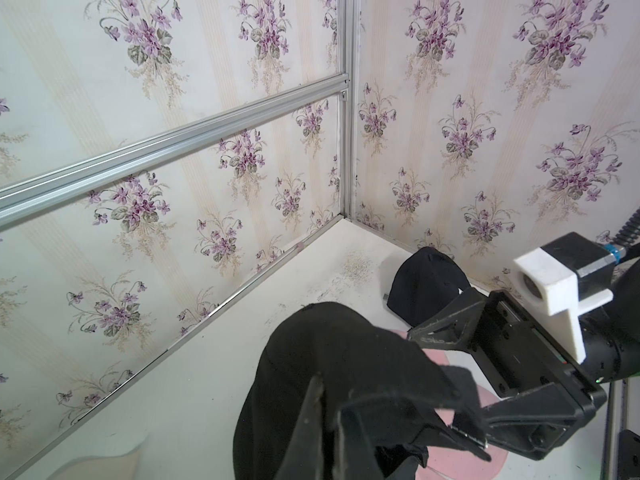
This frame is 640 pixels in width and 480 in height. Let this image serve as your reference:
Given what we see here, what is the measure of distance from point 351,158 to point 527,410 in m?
0.748

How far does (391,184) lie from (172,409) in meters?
0.725

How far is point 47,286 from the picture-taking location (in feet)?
1.437

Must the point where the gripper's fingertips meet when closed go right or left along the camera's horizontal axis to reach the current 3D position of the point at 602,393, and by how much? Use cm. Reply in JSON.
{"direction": "right", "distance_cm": 18.5}

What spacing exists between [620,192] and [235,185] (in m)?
0.757

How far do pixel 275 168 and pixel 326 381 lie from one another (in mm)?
646

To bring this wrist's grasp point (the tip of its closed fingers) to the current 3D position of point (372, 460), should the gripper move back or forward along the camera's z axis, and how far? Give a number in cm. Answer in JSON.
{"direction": "back", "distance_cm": 3.5}

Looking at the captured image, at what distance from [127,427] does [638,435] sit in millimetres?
872

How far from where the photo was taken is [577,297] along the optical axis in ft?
0.531

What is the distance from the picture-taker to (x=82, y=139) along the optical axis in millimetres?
401

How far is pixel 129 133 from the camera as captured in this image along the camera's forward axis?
437mm

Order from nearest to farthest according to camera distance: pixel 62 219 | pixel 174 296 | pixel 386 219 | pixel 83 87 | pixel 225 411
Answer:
1. pixel 83 87
2. pixel 62 219
3. pixel 225 411
4. pixel 174 296
5. pixel 386 219

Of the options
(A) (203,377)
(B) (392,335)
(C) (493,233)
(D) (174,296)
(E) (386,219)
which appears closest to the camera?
(B) (392,335)

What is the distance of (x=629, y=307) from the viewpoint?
7.77 inches

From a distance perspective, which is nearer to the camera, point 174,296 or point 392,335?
point 392,335

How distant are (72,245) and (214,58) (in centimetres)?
37.4

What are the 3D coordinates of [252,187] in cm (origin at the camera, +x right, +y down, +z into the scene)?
(-16.2, -12.0, 66.0)

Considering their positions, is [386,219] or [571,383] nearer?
[571,383]

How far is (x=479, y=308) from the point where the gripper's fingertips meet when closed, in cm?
20.5

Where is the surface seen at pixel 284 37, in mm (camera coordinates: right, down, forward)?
(-72, -396, 559)

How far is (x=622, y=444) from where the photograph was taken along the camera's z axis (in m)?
0.419

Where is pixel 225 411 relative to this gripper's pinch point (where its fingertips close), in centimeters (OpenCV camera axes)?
(-17.8, 24.7, 41.3)

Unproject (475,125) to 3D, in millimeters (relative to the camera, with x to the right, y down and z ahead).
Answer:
(341, -236, 573)

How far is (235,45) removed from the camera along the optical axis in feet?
1.641

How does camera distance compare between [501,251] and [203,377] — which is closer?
[203,377]

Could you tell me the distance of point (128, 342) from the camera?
564mm

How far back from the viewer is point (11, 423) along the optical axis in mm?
465
